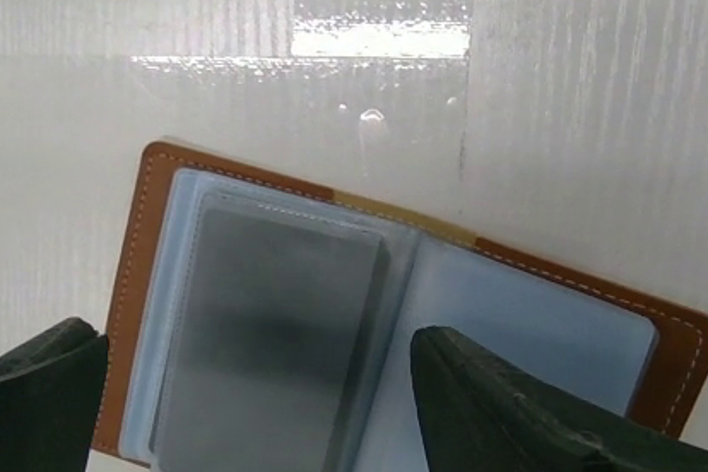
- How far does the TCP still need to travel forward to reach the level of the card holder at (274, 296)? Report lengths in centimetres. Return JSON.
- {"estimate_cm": 3.5}
